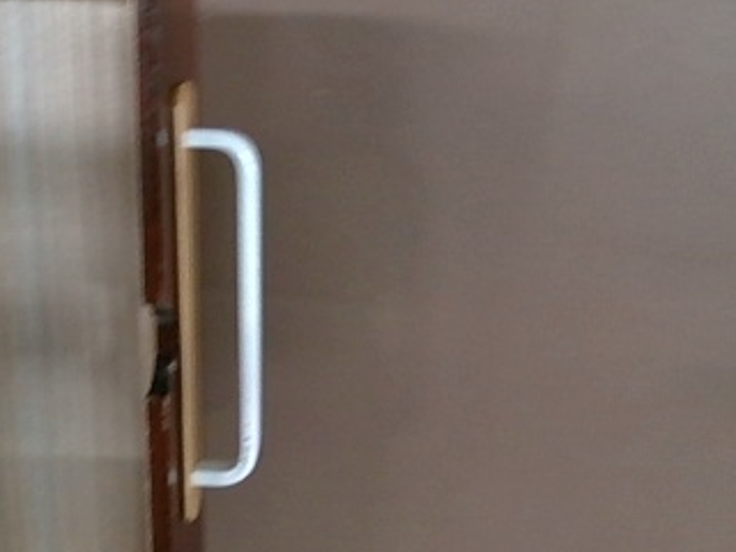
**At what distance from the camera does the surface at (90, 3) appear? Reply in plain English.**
The range from the camera to the surface at (90, 3) is 384 millimetres.

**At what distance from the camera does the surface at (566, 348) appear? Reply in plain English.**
The range from the camera to the surface at (566, 348) is 553 millimetres.

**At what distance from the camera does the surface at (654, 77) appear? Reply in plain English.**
The range from the camera to the surface at (654, 77) is 507 millimetres.

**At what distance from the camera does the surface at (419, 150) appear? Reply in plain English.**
The range from the camera to the surface at (419, 150) is 524 millimetres.

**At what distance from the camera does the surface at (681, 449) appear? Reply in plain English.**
The range from the camera to the surface at (681, 449) is 567 millimetres.

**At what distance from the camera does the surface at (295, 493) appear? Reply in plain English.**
The range from the camera to the surface at (295, 493) is 588 millimetres.

